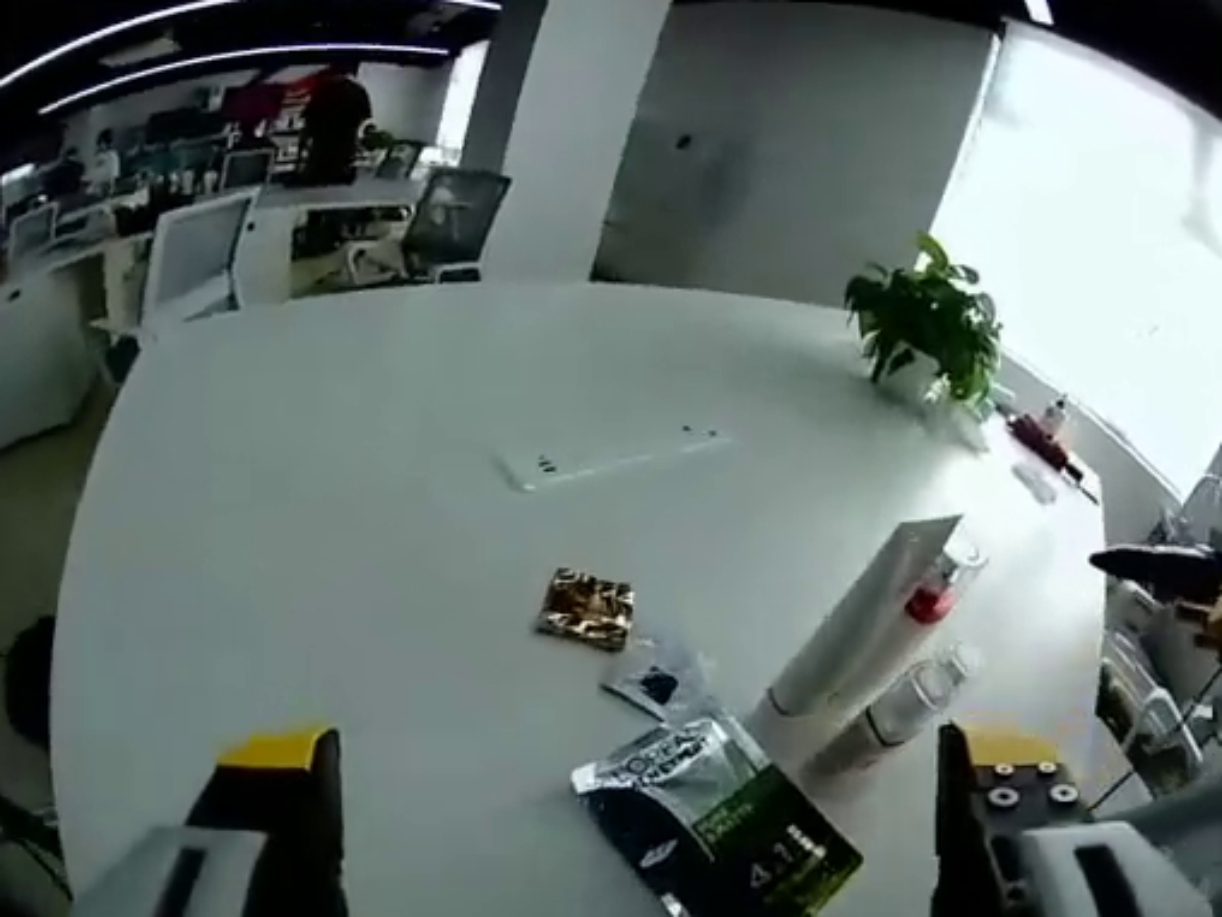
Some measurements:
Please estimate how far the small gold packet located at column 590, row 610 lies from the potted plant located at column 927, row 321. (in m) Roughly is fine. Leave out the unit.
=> 0.87
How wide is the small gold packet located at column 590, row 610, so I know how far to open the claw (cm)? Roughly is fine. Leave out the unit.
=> 6
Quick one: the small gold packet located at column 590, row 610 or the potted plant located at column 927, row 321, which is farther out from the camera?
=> potted plant
